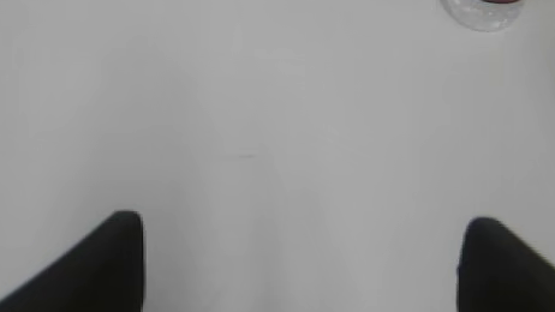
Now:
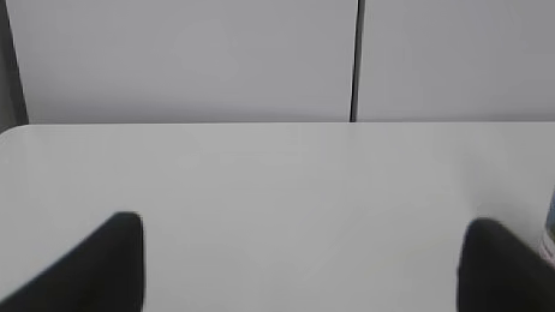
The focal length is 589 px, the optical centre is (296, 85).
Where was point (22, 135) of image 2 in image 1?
out of view
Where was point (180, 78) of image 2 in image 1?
out of view
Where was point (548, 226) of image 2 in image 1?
out of view
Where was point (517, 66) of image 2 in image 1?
out of view
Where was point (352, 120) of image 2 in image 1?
out of view
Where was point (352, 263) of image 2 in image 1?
out of view
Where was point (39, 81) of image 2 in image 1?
out of view
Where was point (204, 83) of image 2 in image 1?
out of view
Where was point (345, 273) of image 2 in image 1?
out of view
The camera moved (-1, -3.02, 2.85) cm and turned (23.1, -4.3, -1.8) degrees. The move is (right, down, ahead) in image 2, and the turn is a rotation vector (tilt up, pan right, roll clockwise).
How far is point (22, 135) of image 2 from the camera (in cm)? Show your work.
Same point in image 1: out of view, so can't triangulate
Depth by eye: about 66.6 cm
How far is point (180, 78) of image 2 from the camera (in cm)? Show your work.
Same point in image 1: out of view, so can't triangulate
Depth by eye: about 68.9 cm
